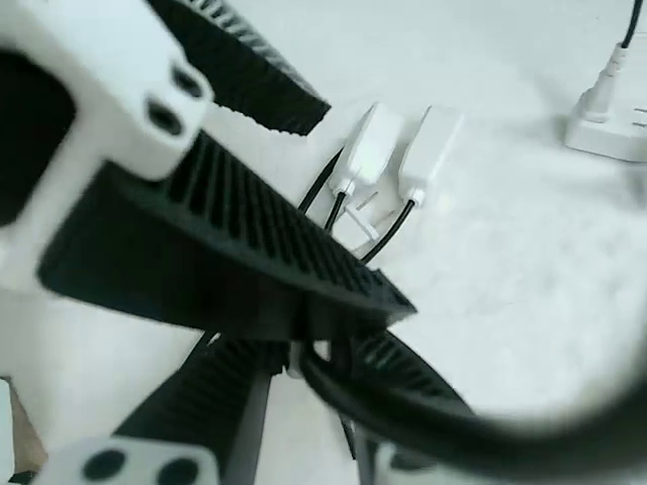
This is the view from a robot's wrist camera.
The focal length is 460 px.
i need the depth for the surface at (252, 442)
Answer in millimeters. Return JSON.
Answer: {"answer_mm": 96}
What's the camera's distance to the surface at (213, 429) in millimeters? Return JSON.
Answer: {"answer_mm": 83}
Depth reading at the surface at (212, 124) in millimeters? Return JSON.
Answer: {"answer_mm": 302}
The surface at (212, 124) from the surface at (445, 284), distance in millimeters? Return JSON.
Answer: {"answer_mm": 180}
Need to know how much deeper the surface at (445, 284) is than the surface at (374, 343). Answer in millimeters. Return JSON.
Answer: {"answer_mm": 125}
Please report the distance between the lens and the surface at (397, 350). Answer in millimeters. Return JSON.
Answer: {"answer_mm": 103}
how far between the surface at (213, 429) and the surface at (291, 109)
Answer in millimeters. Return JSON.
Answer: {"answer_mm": 78}
